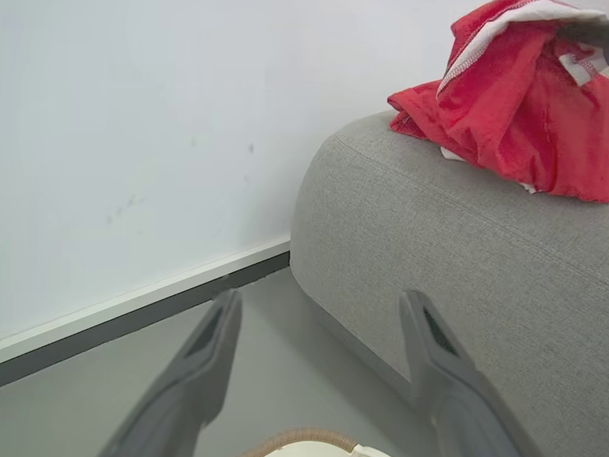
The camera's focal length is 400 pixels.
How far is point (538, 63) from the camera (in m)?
0.343
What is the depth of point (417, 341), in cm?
9.7
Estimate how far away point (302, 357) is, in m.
0.614
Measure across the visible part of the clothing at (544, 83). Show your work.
Real size ~ 14.0 cm
Endpoints: (506, 177), (576, 7)
Apparent size = sqrt((576 - 506)**2 + (177 - 7)**2) = 184 px
